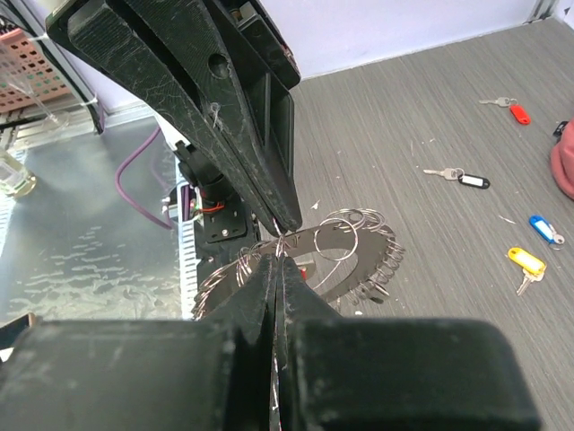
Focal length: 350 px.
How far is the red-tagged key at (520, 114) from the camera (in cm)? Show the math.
True size: about 4.2 cm
Opposite edges: (514, 105), (527, 124)
Apparent size = sqrt((527 - 514)^2 + (124 - 105)^2) = 23 px
Depth = focal length * true size / apparent size = 350 * 4.2 / 23 = 63.9 cm
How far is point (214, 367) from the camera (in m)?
0.036
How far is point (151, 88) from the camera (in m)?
0.142
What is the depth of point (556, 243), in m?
0.499
